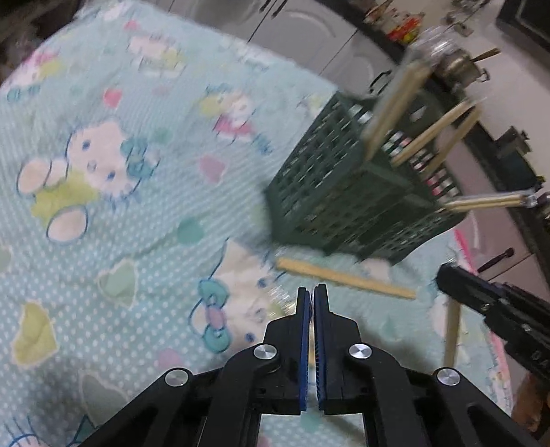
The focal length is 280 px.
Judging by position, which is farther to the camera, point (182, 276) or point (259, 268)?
point (259, 268)

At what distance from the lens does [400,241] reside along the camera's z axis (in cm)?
27.9

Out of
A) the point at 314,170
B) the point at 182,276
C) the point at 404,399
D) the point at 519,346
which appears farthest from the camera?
the point at 314,170

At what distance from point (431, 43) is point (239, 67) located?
0.37 metres

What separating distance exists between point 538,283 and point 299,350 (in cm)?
65.1

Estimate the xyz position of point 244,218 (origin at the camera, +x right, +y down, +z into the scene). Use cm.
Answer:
(-2.6, -0.4, 23.7)

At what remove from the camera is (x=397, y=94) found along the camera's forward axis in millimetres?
125

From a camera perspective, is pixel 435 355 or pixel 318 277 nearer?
pixel 318 277

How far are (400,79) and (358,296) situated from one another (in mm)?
199

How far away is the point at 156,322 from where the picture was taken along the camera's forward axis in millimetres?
154

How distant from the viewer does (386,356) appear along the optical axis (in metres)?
0.07

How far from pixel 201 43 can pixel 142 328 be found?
43.9 cm

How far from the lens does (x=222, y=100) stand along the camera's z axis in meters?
0.32

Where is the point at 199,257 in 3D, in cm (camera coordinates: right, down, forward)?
(-5.4, 2.4, 19.5)

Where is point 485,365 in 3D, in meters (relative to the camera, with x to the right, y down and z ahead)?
(0.327, 0.226, 0.310)

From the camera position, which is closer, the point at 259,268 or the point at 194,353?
the point at 194,353

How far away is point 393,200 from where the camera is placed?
20.5 cm

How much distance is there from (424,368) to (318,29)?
1346 mm

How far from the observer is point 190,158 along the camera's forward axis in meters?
0.24

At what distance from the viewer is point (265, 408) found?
0.07 meters

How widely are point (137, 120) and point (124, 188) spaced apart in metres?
0.09

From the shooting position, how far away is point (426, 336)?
0.27m

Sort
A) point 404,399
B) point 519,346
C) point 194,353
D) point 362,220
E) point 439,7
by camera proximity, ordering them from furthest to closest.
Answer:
point 439,7 → point 362,220 → point 194,353 → point 519,346 → point 404,399
